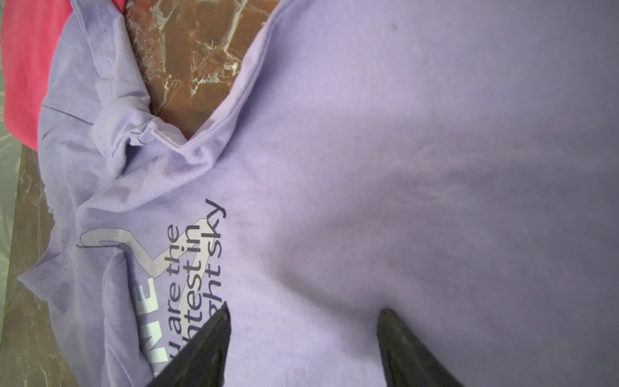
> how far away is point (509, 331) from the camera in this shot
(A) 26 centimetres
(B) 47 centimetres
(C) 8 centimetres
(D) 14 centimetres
(C)
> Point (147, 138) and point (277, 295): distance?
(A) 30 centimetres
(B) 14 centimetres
(B)
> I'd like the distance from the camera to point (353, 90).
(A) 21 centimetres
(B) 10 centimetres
(B)
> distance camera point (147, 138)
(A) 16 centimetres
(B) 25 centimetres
(A)
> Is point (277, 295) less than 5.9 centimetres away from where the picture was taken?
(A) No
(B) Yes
(A)
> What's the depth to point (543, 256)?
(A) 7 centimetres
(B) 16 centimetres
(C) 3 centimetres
(A)
